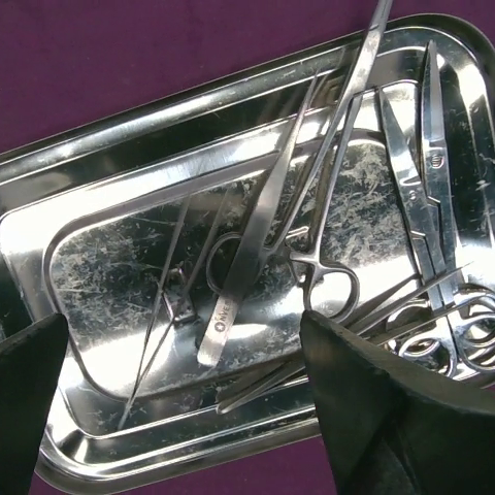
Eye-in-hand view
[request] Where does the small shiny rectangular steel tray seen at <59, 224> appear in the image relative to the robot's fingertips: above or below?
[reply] Above.
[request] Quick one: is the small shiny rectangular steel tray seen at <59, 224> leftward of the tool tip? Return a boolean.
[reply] True
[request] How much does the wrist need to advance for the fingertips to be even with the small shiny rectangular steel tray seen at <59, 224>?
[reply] 1.9 inches.
